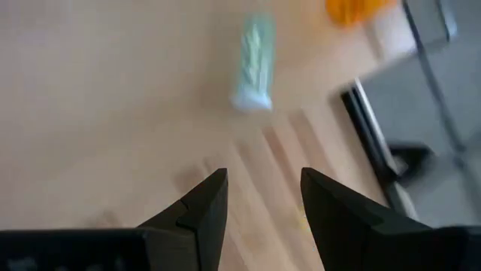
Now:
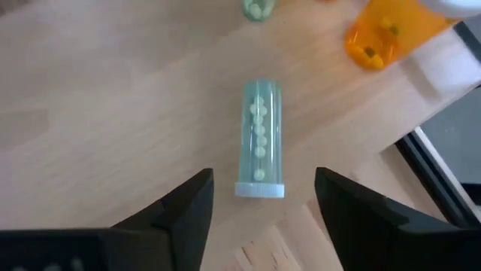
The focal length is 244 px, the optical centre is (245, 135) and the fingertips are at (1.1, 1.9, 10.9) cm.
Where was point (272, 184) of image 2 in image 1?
[262, 95]
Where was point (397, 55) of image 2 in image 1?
[362, 14]
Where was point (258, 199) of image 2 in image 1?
[246, 110]
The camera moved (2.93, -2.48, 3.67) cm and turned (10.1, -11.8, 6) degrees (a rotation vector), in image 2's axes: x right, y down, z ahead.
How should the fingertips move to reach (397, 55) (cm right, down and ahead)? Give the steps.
Match in image 1: (362, 14)
Lens distortion: small, but the parallax is too slight for a reliable depth
Estimated depth ~ 14.5 cm
Right of the camera = (x - centre x) * depth / focal length = (397 - 245) * 14.5 / 244 = 9.0 cm
Down from the camera = (y - centre y) * depth / focal length = (55 - 135) * 14.5 / 244 = -4.8 cm
From the fingertips = (right, down, depth) - fingertips = (9.0, -4.8, 14.5) - (1.1, 1.9, 10.9) = (7.9, -6.7, 3.6) cm
Between the fingers? no
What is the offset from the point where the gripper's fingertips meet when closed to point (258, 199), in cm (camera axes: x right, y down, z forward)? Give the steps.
Match in image 1: (246, 110)
Lens distortion: small
Corrected for the turn = (246, 110) rotated by (-10.1, 11.8, -6) degrees = (297, 150)
Parallax in y = 150 - 199 = -49 px
Pixels from centre = 150 - 135 = 15 px
Depth = (focal length * move down - pixels from centre * move ahead) / parallax = (244 * (-2.48) - 15 * 3.67) / (-49) = (-605.12 - 55.05) / (-49) = -660.17 / (-49) = 13.5 cm
Right of the camera = (x - centre x) * depth / focal length = (258 - 245) * 13.5 / 244 = 0.7 cm
Down from the camera = (y - centre y) * depth / focal length = (199 - 135) * 13.5 / 244 = 3.5 cm
From the fingertips = (right, down, depth) - fingertips = (0.7, 3.5, 13.5) - (1.1, 1.9, 10.9) = (-0.4, 1.6, 2.6) cm
Between the fingers? no
